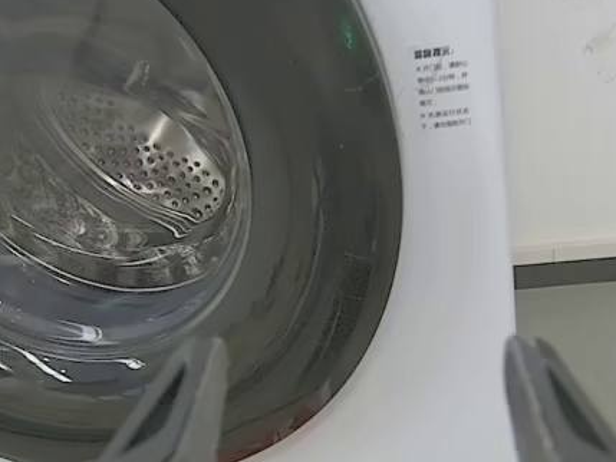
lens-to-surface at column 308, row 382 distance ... 48.0 centimeters.
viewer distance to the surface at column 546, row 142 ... 102.3 centimeters.
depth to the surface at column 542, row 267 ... 111.4 centimeters.
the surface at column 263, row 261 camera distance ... 46.8 centimeters.
